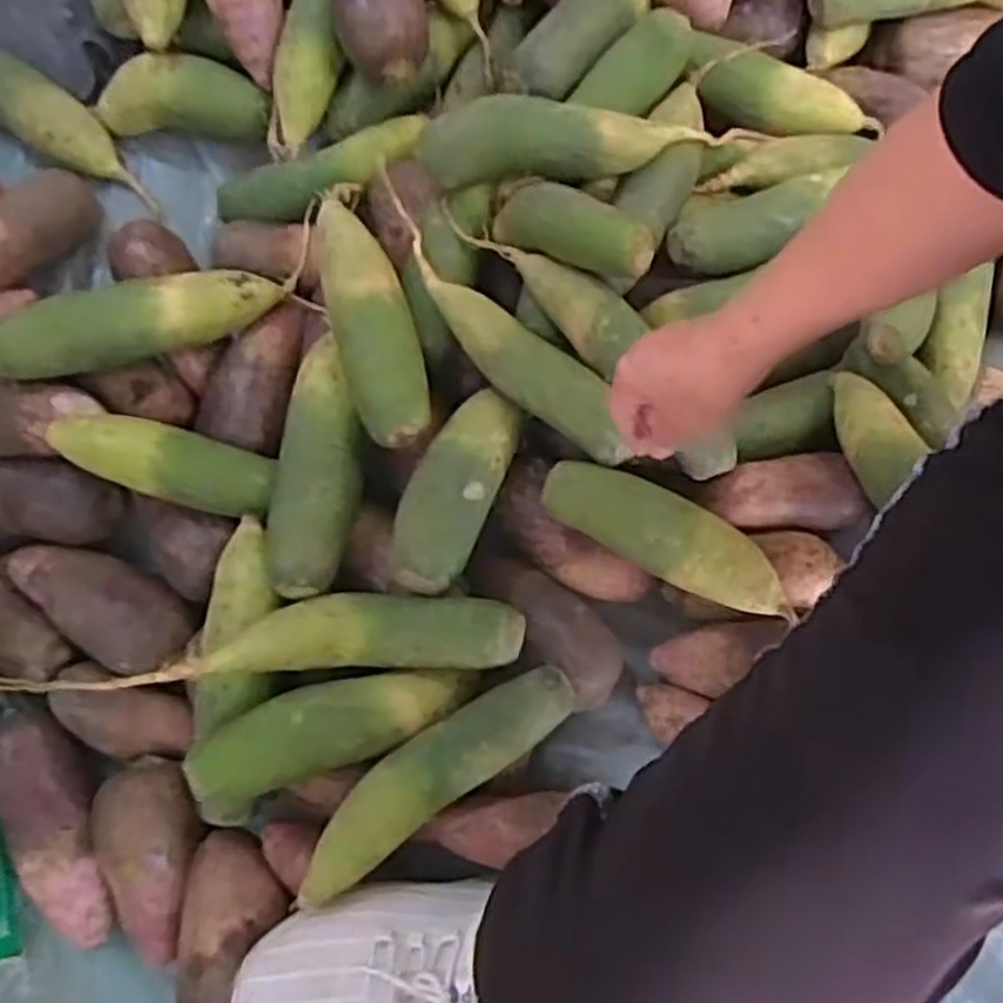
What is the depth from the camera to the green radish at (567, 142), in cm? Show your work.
Edges: (416, 158), (713, 136)
True size across the line of sight ≈ 22.9 cm
Size in pixels = sqrt((713 - 416)^2 + (158 - 136)^2) = 298 px
Focal length ≈ 880 px
Distance from the camera = focal length * true size / size in pixels = 880 * 22.9 / 298 = 67.6 cm
